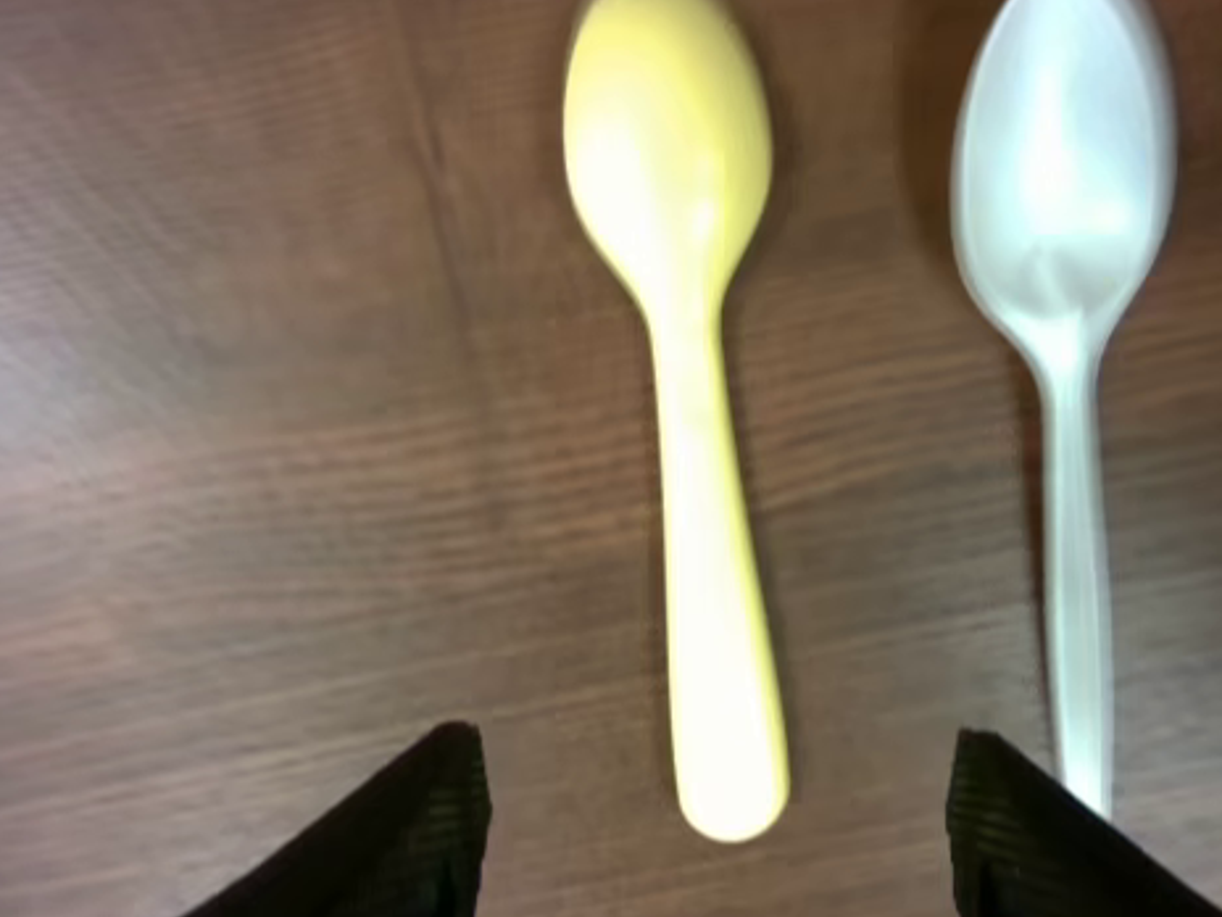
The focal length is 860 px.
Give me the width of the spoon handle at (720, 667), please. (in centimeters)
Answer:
1.7cm
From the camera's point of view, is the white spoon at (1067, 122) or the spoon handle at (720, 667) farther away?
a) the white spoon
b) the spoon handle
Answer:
b
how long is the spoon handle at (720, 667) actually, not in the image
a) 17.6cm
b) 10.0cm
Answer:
b
